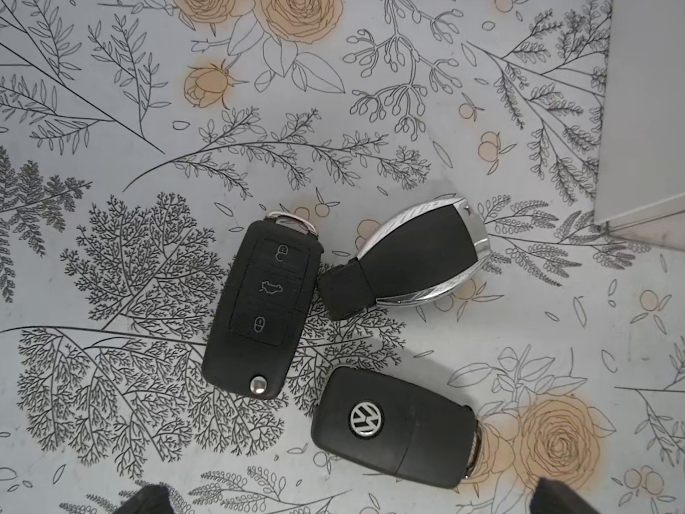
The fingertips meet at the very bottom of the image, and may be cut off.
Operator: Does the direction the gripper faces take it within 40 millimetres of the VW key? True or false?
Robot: True.
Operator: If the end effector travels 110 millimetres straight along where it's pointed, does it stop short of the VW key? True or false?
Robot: False.
